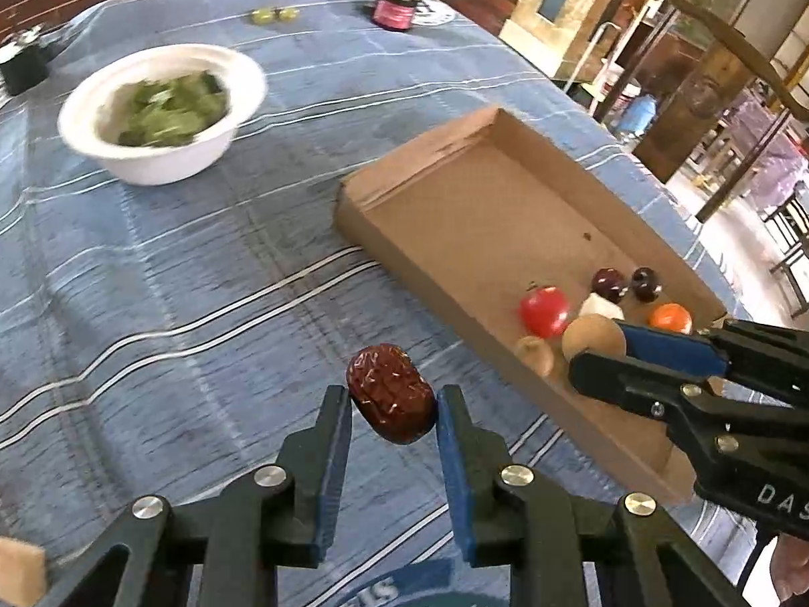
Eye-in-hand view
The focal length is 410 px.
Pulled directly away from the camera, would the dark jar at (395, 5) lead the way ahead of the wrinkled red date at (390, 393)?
Yes

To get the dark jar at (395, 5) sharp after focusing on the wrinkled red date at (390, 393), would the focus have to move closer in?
No

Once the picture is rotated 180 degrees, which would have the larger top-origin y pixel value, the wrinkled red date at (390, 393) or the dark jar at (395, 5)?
The dark jar

